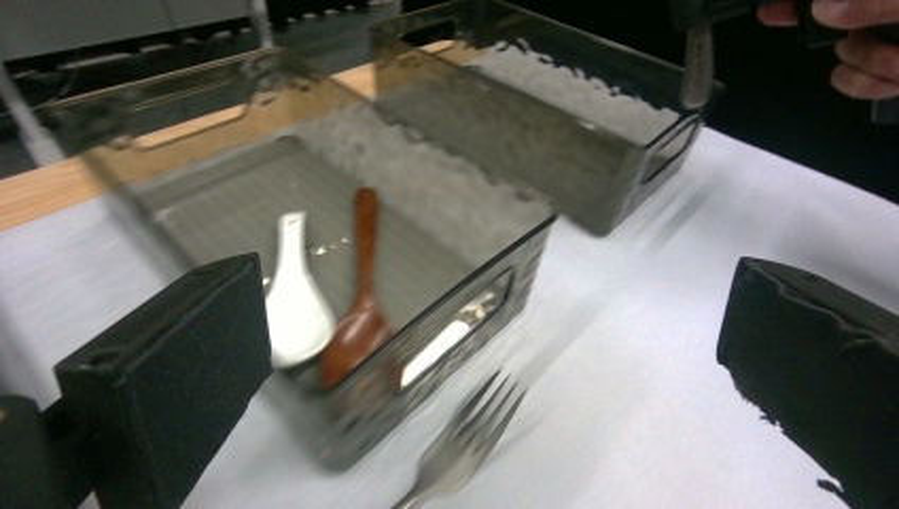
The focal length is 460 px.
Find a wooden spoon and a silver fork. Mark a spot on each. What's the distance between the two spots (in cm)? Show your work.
Wooden spoon: at (363, 334), depth ≈ 23.8 cm
Silver fork: at (456, 452), depth ≈ 21.8 cm
Offset across the image ≈ 7.1 cm
Depth offset = 23.8 − 21.8 = 2.0 cm
Distance = √(offset across the image² + depth offset²) = √(7.1² + 2.0²) = 7.4 cm
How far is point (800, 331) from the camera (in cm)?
6.9
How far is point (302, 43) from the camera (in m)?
2.01
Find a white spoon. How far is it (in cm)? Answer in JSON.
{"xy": [302, 317], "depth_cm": 24.6}
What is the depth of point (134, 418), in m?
0.06
